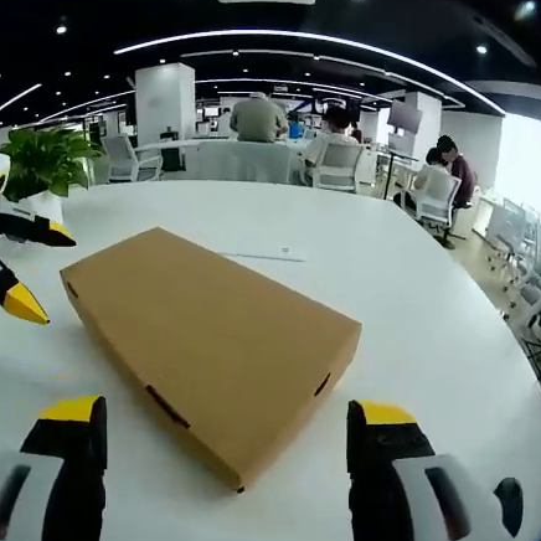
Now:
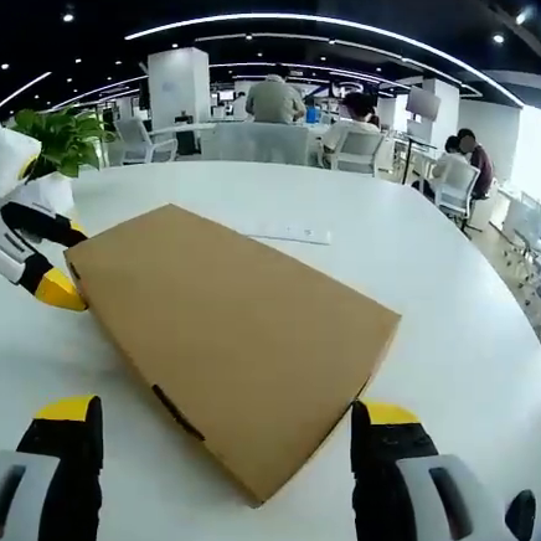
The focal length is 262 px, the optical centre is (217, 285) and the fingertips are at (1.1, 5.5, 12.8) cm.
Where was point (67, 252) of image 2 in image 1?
[64, 272]
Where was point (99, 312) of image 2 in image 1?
[98, 323]
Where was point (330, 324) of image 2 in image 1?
[295, 332]
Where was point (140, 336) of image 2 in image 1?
[133, 346]
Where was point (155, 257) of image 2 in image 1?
[145, 279]
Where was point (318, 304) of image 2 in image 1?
[285, 316]
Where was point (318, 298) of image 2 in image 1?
[286, 311]
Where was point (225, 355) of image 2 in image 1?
[205, 360]
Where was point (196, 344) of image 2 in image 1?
[181, 351]
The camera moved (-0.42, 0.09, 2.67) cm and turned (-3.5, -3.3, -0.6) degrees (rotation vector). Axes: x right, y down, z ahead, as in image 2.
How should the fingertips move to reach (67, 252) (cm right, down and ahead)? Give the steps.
In image 1: (64, 272)
Lens distortion: too large to triangulate
Estimated depth ≈ 25.4 cm
Right of the camera ≈ -16.5 cm
Down from the camera ≈ -3.6 cm
Offset = (right, down, depth) − fingertips = (-16.5, -3.6, 25.4) − (1.1, 5.5, 12.8) = (-17.6, -9.1, 12.6) cm
Between the fingers? no
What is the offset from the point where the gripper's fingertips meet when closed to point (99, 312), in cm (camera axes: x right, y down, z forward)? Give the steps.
In image 1: (98, 323)
Lens distortion: too large to triangulate
Estimated depth ≈ 17.9 cm
Right of the camera ≈ -8.7 cm
Down from the camera ≈ 2.0 cm
Offset = (right, down, depth) − fingertips = (-8.7, 2.0, 17.9) − (1.1, 5.5, 12.8) = (-9.8, -3.5, 5.1) cm
Between the fingers? no
